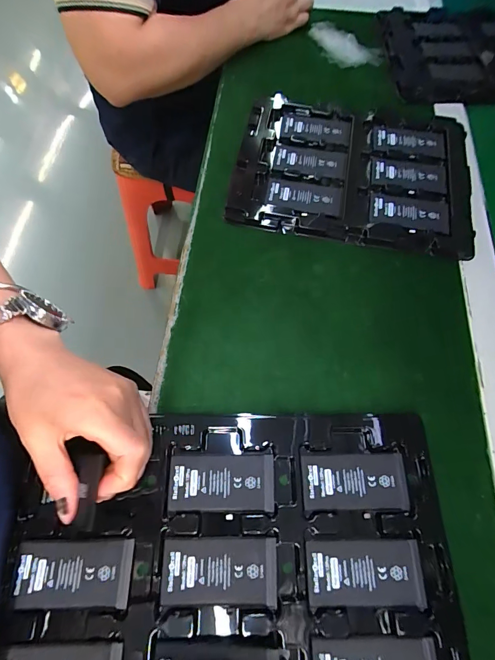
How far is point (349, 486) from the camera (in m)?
0.292
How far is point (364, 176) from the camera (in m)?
0.432
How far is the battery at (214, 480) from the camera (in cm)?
29.3
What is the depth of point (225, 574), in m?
0.266
